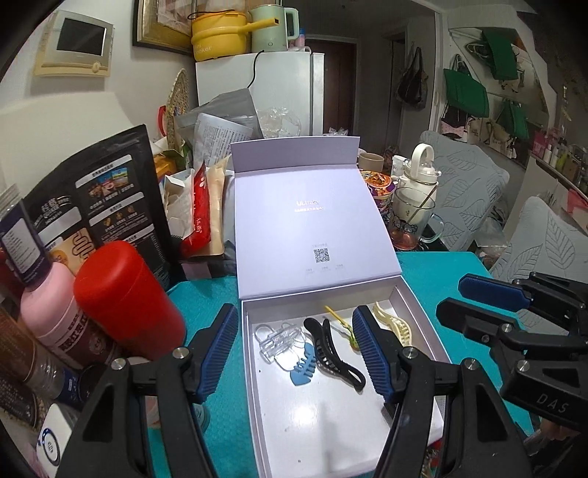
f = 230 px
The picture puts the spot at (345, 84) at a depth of 286 centimetres.
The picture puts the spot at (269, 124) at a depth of 55 centimetres.
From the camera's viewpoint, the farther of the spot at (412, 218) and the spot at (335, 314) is the spot at (412, 218).
